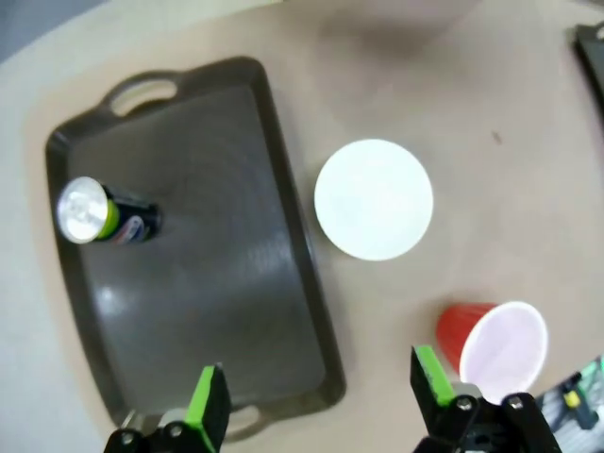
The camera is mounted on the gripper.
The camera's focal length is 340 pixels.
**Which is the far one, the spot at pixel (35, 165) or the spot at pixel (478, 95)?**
spot at pixel (478, 95)

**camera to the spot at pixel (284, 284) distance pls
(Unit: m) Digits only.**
0.363

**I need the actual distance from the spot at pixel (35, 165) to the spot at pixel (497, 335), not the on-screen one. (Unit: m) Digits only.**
0.546

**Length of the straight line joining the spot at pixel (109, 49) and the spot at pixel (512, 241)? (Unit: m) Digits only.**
0.582

